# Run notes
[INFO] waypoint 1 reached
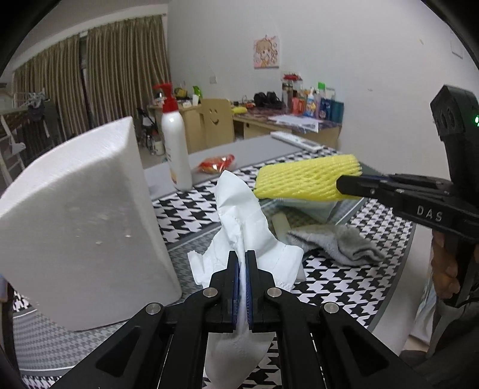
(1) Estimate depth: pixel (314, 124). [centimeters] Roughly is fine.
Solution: About 82 cm.
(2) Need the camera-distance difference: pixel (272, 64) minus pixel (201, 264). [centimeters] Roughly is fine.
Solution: About 103 cm.
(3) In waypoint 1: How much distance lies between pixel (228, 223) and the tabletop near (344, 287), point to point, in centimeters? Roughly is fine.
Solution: It comes to 16 cm.
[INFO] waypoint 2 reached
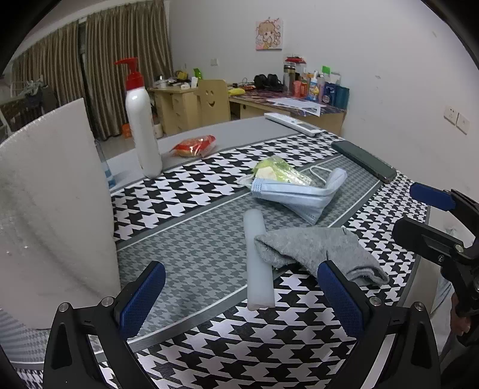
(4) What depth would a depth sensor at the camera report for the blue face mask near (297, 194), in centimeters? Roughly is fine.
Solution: About 19 cm.
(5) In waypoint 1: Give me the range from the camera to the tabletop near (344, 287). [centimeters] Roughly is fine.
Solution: Depth: 17 cm.
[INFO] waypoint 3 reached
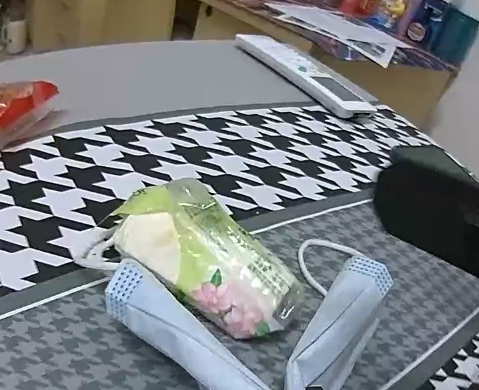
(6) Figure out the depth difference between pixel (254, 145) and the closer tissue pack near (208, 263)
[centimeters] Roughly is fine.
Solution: 13 cm.
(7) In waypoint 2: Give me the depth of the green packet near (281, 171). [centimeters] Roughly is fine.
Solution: Maybe 23 cm.
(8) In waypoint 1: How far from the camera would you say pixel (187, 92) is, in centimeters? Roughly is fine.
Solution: I'd say 242 cm.
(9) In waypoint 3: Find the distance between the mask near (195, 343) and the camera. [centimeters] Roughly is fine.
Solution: Approximately 11 cm.
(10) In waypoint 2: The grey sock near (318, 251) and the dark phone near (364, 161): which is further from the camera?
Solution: The dark phone, by depth.
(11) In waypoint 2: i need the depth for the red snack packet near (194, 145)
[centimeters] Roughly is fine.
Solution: The camera is 31 cm from the red snack packet near (194, 145).
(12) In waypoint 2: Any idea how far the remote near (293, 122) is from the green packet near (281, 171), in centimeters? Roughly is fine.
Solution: Somewhere around 29 cm.
